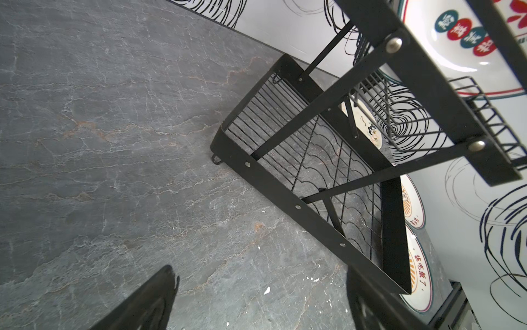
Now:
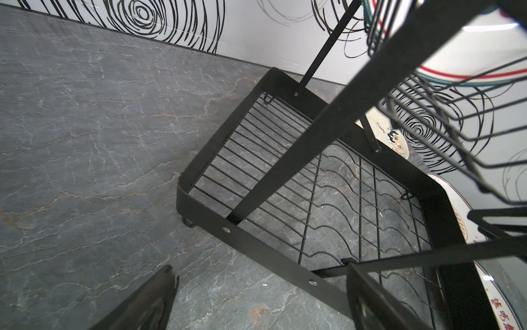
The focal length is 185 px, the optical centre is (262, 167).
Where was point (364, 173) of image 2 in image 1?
[343, 153]
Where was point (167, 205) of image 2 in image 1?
[200, 146]
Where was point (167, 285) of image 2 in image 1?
on the gripper
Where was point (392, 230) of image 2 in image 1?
[356, 197]
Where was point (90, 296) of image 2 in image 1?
[155, 192]
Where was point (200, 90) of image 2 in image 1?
[223, 61]
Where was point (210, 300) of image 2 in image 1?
[228, 212]
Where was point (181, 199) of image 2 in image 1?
[218, 138]
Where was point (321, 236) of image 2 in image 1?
[304, 191]
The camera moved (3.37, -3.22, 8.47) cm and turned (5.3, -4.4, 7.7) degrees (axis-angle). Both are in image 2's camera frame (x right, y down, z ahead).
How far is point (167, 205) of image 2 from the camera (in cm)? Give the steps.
In image 1: (200, 146)
Lens distortion: small
With the camera's turn undone = (200, 146) rotated by (-5.3, 4.4, -7.7) degrees = (215, 171)
Parallax in x = 215 - 167 = 48 px
Pixels from centre = 215 - 262 = -47 px
Depth = (focal length × move right - pixels from centre × move ahead) / parallax = (185 × 3.37 - (-47) × 8.47) / 48 = (623.45 - (-398.09)) / 48 = 1021.54 / 48 = 21.3 cm
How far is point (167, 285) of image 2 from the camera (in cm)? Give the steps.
In image 1: it moves with the camera, so can't triangulate
Estimated depth ≈ 8.7 cm
